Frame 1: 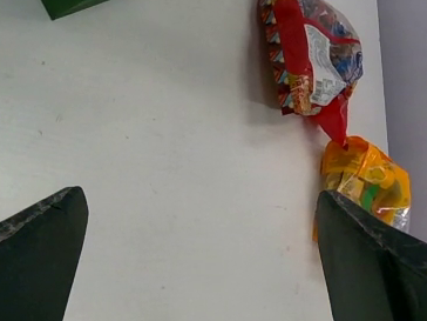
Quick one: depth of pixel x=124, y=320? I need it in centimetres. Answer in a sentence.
The depth is 39.0 centimeters.
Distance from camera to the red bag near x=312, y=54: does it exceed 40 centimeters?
yes
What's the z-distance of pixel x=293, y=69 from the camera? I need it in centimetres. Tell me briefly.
About 51.7 centimeters from the camera.
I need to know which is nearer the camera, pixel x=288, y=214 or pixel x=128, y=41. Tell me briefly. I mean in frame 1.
Going with pixel x=128, y=41.
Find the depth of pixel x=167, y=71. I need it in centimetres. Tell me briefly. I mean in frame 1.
About 45.8 centimeters from the camera.
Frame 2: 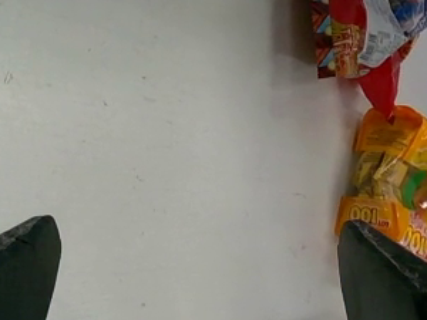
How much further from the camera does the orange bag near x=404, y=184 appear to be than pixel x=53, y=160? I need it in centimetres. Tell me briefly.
Looks like 25.2 centimeters.
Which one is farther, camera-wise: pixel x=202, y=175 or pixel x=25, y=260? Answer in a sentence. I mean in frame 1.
Pixel x=202, y=175 lies farther out.
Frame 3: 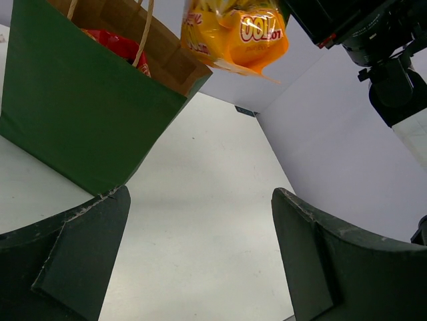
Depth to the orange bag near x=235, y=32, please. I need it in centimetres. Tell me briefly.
21.2 centimeters from the camera.
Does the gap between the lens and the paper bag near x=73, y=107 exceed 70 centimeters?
no
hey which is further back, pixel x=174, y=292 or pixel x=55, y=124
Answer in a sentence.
Pixel x=174, y=292 is the more distant one.
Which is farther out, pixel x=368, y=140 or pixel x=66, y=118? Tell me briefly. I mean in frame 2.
Looks like pixel x=368, y=140.
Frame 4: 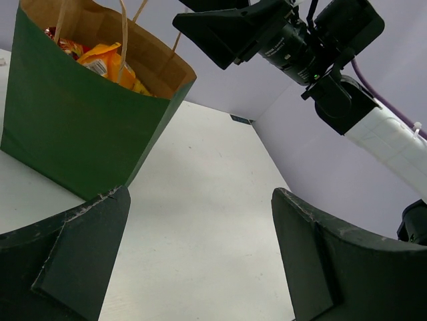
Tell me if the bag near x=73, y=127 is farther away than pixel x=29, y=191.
no
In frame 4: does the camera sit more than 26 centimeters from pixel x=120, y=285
yes
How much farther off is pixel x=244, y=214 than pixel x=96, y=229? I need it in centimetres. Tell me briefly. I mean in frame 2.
Looks like 11.3 centimeters.
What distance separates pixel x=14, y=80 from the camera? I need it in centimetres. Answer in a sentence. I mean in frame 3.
The depth is 33.8 centimeters.
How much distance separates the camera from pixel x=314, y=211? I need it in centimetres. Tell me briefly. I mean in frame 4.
About 10.3 centimeters.
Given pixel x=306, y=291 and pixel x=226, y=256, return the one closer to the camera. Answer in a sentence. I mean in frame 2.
The nearer one is pixel x=226, y=256.
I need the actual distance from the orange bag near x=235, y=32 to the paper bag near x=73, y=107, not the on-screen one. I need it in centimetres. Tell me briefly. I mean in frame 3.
Roughly 23.3 centimeters.
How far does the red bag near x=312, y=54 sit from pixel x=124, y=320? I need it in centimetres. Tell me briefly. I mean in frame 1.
About 35.1 centimeters, straight-line.
